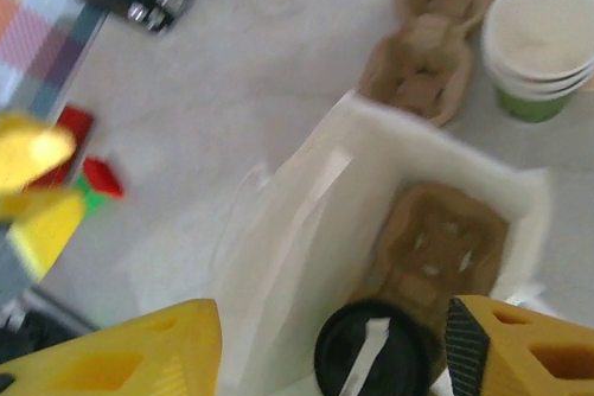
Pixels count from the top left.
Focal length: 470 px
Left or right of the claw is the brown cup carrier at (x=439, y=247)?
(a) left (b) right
b
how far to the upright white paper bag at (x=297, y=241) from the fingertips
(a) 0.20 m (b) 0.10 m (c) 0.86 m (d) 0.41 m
a
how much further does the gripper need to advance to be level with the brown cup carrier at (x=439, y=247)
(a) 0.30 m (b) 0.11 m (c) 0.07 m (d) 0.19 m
a
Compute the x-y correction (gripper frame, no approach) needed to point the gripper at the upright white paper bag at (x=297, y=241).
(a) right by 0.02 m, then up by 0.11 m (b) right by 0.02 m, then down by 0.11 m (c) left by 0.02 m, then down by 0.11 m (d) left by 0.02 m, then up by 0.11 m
c
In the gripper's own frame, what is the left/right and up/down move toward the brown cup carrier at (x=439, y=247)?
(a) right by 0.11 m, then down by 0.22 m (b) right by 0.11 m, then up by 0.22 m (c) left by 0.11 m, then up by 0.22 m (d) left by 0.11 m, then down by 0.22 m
a
